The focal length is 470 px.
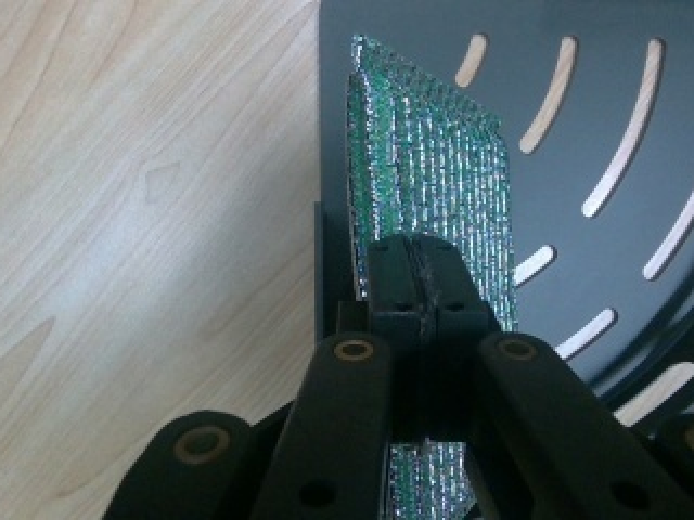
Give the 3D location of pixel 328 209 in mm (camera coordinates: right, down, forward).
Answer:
(-8, -22, 206)

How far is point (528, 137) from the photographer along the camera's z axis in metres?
0.20

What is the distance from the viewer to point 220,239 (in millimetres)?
206

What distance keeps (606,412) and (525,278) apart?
6.10 inches

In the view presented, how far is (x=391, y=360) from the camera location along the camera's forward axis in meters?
0.07

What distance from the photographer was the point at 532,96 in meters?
0.21

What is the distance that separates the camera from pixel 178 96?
205mm

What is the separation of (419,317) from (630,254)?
0.563ft

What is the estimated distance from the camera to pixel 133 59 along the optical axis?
0.20 meters

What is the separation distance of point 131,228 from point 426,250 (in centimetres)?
14.8

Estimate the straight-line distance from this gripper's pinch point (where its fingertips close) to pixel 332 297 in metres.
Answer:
0.09

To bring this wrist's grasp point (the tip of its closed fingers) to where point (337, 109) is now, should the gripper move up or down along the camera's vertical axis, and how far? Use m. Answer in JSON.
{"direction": "up", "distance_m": 0.073}

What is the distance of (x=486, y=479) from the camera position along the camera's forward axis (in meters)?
0.07

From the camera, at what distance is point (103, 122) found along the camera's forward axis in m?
0.20

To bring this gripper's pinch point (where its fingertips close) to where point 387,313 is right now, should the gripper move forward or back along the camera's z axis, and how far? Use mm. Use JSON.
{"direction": "back", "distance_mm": 33}

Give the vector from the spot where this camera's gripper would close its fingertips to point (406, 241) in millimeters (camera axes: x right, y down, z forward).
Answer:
(1, -12, 3)

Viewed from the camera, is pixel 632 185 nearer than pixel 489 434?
No

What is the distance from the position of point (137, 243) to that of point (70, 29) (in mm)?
95

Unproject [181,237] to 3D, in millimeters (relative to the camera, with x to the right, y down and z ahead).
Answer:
(-71, -10, 205)

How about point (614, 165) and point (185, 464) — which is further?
point (614, 165)

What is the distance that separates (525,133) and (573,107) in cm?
2.5

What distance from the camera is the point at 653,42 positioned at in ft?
0.68

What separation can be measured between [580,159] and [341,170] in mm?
107

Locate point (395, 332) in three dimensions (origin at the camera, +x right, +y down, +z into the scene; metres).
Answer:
(0.008, 0.012, 0.080)
